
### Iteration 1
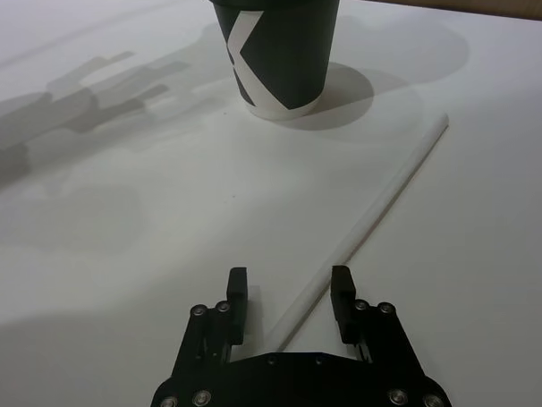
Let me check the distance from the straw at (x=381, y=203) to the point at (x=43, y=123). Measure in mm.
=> about 279 millimeters
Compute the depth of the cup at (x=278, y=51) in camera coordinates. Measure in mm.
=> about 213 millimeters
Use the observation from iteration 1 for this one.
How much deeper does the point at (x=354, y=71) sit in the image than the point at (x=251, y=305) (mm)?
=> about 120 millimeters
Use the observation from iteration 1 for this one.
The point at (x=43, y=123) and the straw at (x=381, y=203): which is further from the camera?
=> the point at (x=43, y=123)

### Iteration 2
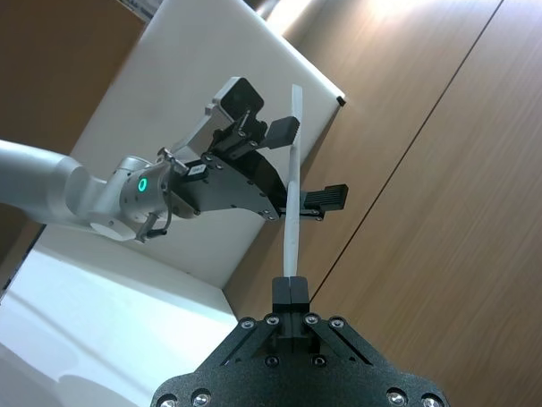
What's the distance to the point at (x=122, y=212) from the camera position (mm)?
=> about 359 millimeters
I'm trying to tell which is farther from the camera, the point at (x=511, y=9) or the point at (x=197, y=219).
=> the point at (x=197, y=219)
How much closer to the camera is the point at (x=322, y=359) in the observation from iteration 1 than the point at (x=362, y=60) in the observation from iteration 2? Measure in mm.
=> 851 millimeters
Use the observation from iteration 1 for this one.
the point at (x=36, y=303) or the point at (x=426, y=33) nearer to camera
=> the point at (x=36, y=303)
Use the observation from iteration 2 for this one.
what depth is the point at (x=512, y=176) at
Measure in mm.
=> about 507 millimeters
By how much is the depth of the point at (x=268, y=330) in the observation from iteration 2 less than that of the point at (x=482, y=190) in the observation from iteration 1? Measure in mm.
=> 68 millimeters
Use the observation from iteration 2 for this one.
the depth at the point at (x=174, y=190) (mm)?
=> about 304 millimeters
